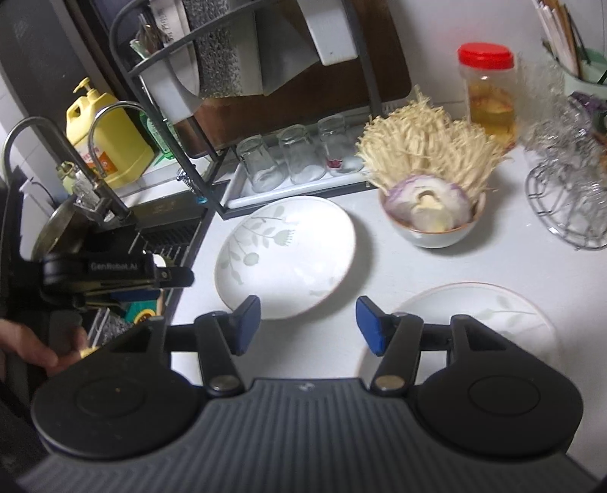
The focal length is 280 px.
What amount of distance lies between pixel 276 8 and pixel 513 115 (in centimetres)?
37.8

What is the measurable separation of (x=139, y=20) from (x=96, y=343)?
1.951ft

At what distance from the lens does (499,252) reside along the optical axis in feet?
0.91

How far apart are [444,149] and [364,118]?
177 millimetres

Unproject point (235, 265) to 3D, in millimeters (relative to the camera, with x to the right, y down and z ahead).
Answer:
(-99, 45, 375)

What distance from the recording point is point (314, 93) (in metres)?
0.38

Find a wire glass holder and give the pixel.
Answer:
(569,205)

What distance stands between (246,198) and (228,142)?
4.46 inches

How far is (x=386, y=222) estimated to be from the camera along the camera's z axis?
362 millimetres

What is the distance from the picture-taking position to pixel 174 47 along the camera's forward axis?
0.26 meters

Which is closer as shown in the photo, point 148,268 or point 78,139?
point 148,268

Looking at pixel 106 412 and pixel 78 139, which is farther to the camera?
pixel 78 139

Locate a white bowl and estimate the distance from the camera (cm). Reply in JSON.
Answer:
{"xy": [434, 239], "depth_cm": 25.8}

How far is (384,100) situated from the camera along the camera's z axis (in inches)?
14.71

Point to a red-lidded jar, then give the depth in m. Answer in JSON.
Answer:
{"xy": [488, 91], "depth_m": 0.315}

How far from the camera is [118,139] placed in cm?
60.2

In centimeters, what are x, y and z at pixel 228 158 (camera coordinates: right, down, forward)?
(-17.1, -16.1, 57.6)

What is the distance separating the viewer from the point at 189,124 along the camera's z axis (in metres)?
0.42

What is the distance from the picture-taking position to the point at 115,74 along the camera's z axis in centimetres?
55.5

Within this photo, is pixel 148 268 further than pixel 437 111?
No
